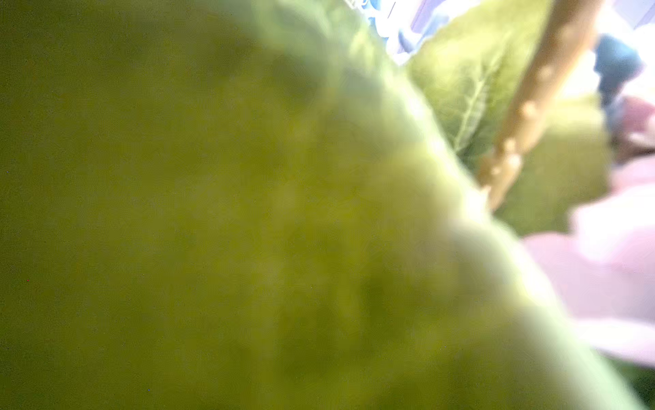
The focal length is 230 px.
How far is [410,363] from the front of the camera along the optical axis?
0.05 meters

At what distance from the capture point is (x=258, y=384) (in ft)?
0.12

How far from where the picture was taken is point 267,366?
3.7 cm

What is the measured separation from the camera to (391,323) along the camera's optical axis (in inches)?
1.69

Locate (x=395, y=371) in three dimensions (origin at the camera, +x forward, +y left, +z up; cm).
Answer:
(4.4, -1.3, -3.0)

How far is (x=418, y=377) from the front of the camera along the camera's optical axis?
0.167 ft

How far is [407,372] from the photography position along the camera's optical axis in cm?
5.1

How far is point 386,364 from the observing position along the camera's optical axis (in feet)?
0.13

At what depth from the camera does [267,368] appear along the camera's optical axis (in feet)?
0.12

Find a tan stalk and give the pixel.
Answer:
(531, 99)

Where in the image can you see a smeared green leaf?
(248,213)

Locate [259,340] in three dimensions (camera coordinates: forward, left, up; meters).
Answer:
(0.037, 0.011, -0.021)
